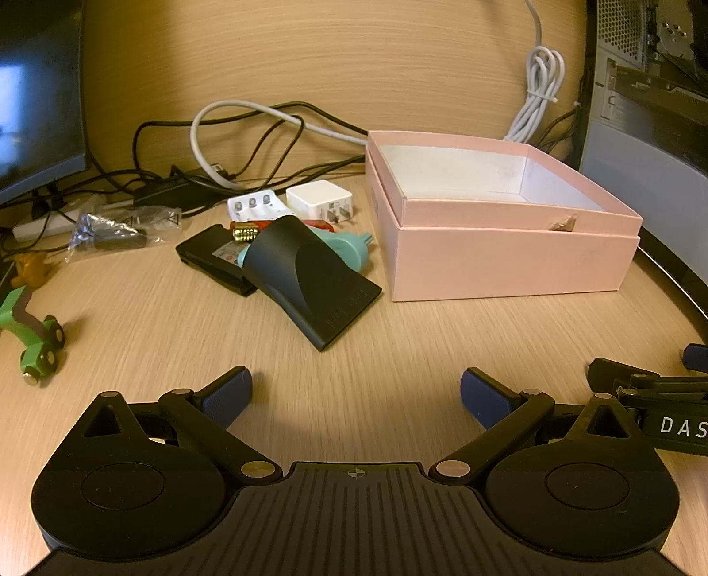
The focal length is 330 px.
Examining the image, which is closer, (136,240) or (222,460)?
(222,460)

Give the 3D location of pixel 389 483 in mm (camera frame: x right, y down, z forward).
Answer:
(6, 37, 57)

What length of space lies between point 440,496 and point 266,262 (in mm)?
148

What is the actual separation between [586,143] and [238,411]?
424 millimetres

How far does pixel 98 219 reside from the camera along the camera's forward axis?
0.251m

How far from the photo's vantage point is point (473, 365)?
0.164m

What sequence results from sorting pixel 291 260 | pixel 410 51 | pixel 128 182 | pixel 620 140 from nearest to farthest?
pixel 291 260 < pixel 620 140 < pixel 410 51 < pixel 128 182

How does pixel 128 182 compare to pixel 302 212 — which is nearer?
pixel 302 212

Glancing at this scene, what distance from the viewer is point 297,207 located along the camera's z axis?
28.6 centimetres

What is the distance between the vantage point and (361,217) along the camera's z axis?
297 millimetres

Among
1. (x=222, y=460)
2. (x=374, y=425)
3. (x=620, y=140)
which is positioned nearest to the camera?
(x=222, y=460)

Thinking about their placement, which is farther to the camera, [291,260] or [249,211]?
[249,211]

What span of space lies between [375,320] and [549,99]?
0.344 metres

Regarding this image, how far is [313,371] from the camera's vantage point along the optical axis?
162 millimetres

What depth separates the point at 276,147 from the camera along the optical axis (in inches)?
14.31

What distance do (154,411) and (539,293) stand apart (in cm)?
23.2

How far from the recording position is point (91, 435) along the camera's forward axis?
2.43 inches

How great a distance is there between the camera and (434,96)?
1.119 ft

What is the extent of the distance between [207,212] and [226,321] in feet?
0.592

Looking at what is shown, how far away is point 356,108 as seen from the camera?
34.5 centimetres

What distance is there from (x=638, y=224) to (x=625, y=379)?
14.1 centimetres

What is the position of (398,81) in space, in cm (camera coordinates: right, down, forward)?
(4.9, -24.5, 32.8)

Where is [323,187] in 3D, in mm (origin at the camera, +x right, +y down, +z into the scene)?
(-31, -99, 301)
